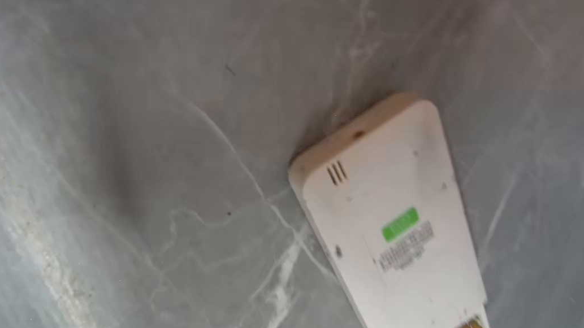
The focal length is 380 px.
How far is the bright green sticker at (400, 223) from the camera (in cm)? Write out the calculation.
True span ≈ 1.6 cm
Edge pixels: (383, 236), (417, 212)
Span in pixels = √((417 − 383)² + (236 − 212)²) = 42 px
Distance = focal length × true span ÷ span in pixels = 380 × 1.6 ÷ 42 = 14.5 cm
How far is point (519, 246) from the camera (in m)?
0.192
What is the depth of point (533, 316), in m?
0.217
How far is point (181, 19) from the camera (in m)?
0.114
